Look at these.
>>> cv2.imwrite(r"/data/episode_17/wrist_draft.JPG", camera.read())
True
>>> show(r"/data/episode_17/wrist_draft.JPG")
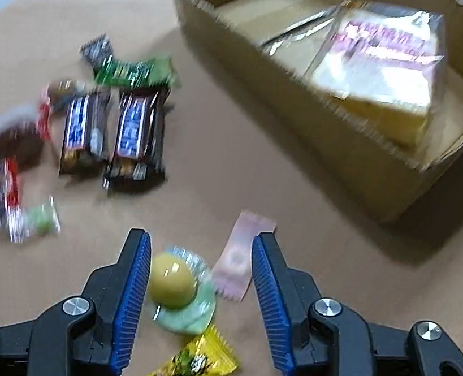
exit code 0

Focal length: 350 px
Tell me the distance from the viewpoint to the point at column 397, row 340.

Roughly 74 mm.

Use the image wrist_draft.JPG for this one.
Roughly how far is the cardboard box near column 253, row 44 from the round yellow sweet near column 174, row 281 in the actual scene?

Roughly 135 mm.

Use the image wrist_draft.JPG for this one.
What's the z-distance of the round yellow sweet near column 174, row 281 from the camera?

Roughly 172 mm.

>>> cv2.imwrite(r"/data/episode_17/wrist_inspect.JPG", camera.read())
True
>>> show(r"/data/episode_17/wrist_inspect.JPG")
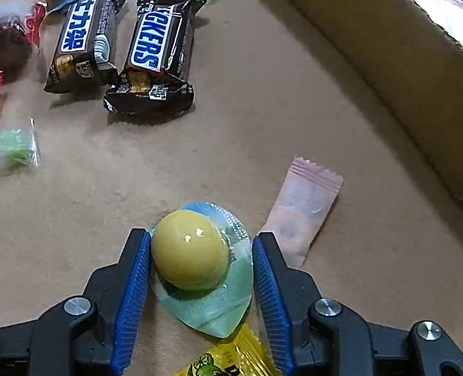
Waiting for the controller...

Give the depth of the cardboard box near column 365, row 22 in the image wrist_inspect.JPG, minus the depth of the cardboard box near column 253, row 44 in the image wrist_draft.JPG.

-49 mm.

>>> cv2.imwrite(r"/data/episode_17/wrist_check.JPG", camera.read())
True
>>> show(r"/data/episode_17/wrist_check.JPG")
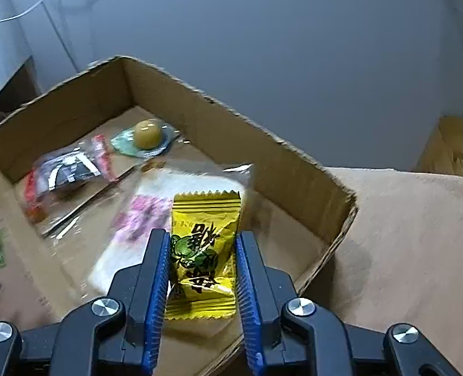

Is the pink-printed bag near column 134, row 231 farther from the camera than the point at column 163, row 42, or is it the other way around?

The point at column 163, row 42.

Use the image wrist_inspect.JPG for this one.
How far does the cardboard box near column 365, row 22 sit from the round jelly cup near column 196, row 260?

Roughly 123 mm.

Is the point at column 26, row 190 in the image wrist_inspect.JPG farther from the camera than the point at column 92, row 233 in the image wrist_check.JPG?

No.

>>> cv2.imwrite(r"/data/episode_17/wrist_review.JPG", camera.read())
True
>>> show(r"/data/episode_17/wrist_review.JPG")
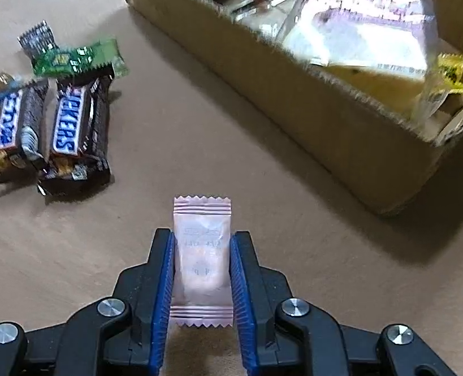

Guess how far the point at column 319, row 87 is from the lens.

Roughly 123 mm.

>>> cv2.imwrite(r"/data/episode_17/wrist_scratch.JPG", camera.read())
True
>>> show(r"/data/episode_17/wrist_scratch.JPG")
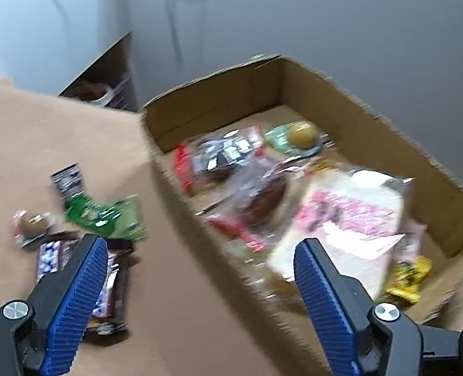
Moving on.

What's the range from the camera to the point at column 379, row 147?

Roughly 285 mm.

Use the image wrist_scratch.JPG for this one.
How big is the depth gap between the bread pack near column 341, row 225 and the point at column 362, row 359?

Roughly 165 mm.

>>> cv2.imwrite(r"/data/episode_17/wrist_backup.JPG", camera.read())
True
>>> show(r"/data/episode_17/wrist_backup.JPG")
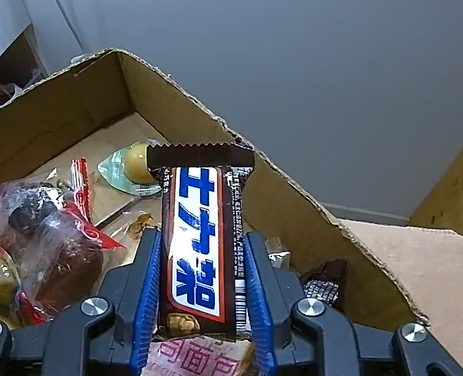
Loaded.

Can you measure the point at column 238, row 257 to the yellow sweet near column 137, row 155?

Roughly 130 mm.

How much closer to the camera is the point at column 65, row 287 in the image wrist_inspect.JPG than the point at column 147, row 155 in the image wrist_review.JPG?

59 mm.

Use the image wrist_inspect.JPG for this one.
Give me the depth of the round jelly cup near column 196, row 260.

Roughly 112 mm.

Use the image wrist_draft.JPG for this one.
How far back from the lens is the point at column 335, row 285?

Roughly 180 mm.

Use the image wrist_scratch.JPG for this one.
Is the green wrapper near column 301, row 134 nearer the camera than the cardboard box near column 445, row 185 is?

No.

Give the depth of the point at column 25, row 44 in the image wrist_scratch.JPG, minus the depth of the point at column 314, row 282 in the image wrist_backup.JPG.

323 mm.

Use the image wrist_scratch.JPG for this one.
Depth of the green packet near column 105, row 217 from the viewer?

Roughly 279 mm.

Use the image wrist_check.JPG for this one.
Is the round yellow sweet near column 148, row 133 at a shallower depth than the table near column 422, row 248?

No.

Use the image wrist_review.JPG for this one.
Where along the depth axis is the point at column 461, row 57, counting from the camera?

Roughly 186 mm.

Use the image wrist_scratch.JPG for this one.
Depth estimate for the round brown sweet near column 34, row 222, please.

Roughly 263 mm.

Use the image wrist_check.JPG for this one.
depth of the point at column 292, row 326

Roughly 80 mm.

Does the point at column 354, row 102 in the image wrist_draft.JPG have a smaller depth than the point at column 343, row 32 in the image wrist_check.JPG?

Yes.

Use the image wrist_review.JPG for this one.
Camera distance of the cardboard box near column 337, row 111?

Roughly 125 mm.

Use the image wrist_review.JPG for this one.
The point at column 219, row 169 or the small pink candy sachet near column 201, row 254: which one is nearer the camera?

The small pink candy sachet near column 201, row 254.

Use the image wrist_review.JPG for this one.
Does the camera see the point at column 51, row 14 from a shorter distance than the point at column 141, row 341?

No.

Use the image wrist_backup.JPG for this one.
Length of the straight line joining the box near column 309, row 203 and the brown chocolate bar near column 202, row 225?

Roughly 61 mm.

